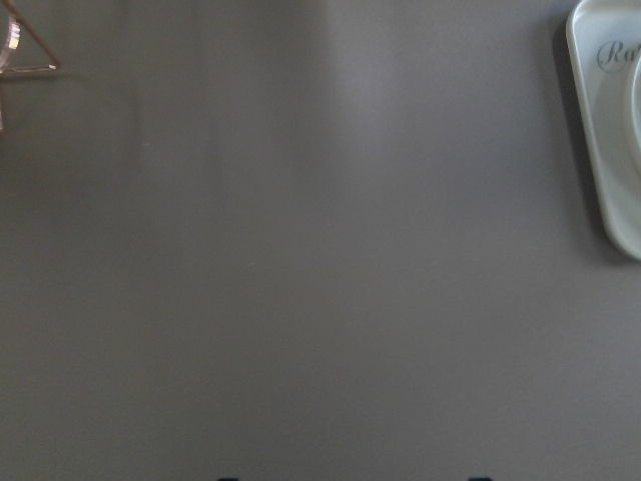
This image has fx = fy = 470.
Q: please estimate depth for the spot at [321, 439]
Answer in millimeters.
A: 330mm
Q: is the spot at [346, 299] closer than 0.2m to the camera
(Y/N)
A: N
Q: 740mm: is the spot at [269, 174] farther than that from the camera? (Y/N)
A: N
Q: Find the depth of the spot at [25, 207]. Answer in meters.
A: 0.333m
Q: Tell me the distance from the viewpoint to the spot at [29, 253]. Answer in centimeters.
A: 32.9cm
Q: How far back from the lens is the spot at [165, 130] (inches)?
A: 13.7in
